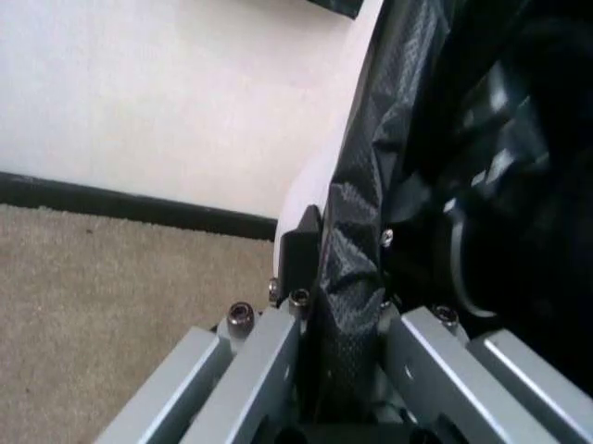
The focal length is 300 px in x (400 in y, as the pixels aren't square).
depth reading for pixel <24, 228>:
499 millimetres
range to pixel <139, 83>:
447 millimetres
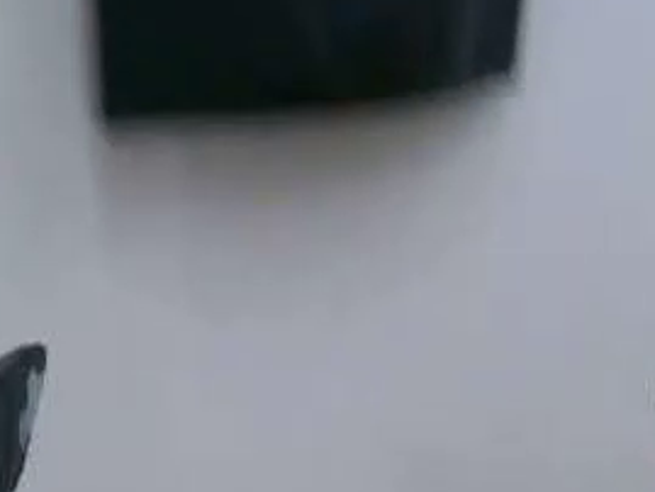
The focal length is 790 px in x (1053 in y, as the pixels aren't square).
depth reading for pixel <144, 115>:
451 millimetres
range to pixel <198, 393>:
556 millimetres
